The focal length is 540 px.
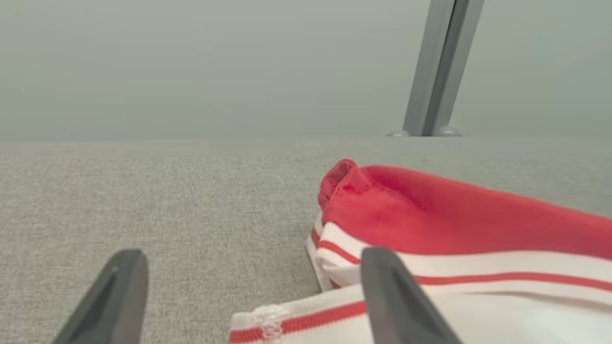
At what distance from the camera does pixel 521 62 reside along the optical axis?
70.6 cm

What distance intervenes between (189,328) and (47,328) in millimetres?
52

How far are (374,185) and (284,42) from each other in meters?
0.43

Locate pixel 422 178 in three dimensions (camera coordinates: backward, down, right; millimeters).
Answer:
(-226, 3, 47)

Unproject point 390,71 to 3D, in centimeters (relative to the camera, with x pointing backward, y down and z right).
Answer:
(-67.2, -11.8, 10.0)

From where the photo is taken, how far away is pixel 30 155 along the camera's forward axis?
319mm

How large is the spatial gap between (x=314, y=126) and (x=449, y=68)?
181 millimetres

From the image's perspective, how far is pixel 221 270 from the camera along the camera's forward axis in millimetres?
223

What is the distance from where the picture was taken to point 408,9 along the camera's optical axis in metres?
0.64

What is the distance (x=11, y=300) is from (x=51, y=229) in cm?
5.2

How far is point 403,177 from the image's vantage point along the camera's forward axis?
228 mm

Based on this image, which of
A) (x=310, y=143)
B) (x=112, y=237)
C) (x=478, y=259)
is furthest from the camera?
(x=310, y=143)

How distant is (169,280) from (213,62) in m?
0.44

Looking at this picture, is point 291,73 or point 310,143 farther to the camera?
point 291,73

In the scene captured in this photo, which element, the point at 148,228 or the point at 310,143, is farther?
the point at 310,143

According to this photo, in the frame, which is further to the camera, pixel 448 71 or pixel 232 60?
pixel 448 71

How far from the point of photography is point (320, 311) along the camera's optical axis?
138 millimetres

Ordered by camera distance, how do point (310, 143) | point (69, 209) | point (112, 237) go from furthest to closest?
point (310, 143) > point (69, 209) > point (112, 237)

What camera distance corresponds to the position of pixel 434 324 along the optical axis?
0.279 feet

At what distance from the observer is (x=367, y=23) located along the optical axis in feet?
2.09

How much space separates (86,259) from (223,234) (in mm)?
62

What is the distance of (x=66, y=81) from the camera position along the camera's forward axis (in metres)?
0.60

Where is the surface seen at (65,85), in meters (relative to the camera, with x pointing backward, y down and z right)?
(-0.600, -0.097, -0.271)
